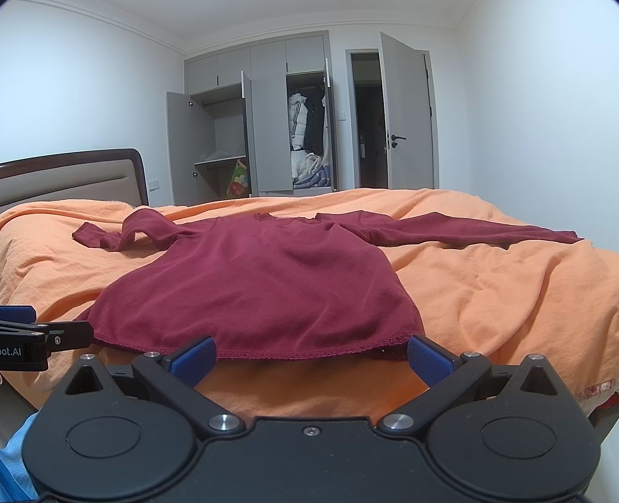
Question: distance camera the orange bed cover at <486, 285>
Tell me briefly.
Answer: Depth: 0.9 feet.

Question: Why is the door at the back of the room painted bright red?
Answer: The door isn't red; it's grey.

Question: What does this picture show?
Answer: A bedroom seen from behind a black gripper, with a long-sleeved garment spread out on a bed and an open wardrobe and a door in the background.

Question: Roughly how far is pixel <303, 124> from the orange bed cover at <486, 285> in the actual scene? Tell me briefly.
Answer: Roughly 10.3 feet in a straight line.

